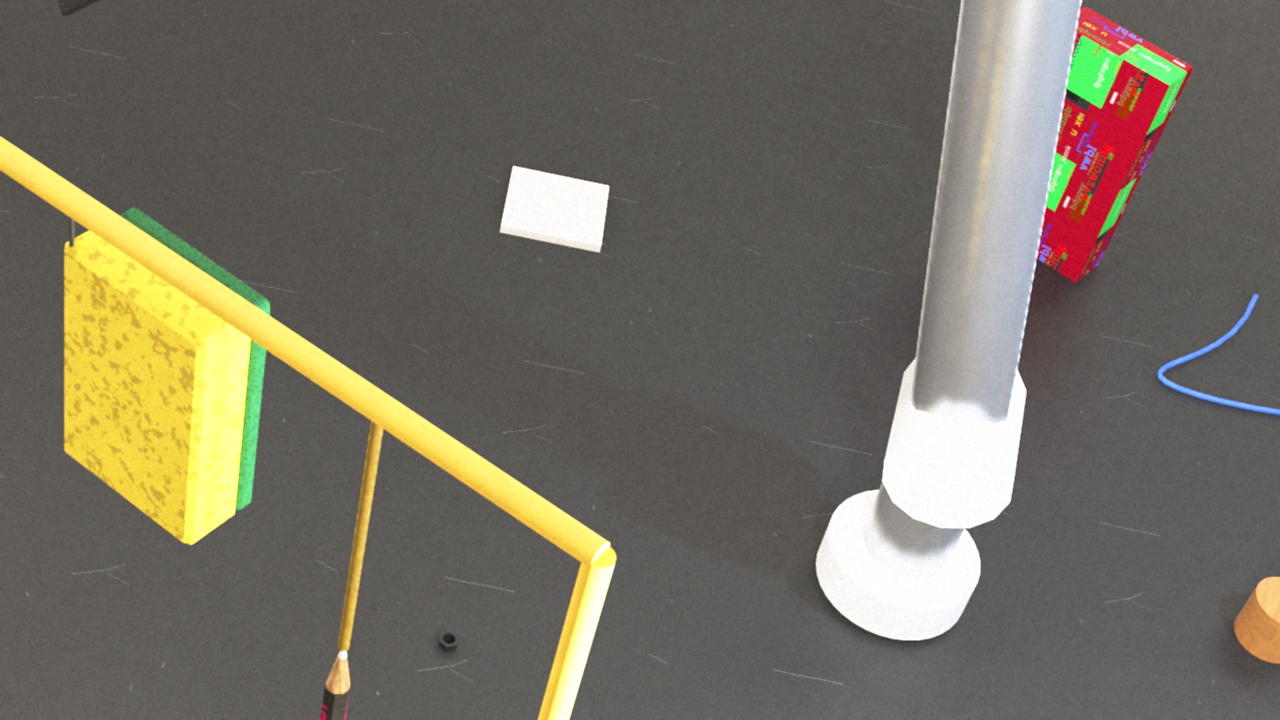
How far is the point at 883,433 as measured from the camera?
1155 mm

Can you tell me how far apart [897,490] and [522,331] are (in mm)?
295

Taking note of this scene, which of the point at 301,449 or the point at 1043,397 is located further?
the point at 1043,397

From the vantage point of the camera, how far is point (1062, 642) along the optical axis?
3.462ft

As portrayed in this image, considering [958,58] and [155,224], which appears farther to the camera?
[958,58]

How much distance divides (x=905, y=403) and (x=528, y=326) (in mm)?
285

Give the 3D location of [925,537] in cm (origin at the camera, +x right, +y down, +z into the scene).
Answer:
(15.4, 9.6, 99.7)

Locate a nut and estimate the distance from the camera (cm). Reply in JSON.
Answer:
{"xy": [451, 637], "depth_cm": 96.6}

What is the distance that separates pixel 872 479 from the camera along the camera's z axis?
1.122 m

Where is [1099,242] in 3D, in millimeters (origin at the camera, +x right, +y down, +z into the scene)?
(323, -83, 1296)

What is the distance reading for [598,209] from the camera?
1254mm

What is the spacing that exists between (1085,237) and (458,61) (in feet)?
1.542

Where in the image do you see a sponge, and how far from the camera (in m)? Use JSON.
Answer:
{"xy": [159, 385], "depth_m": 0.517}

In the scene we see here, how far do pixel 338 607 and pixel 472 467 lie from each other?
1.757 feet

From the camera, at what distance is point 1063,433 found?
1.190 m

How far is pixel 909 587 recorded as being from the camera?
39.91 inches

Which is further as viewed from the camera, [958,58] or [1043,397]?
[1043,397]

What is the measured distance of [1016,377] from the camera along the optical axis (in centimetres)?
98.5

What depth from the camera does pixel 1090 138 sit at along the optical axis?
1253 mm
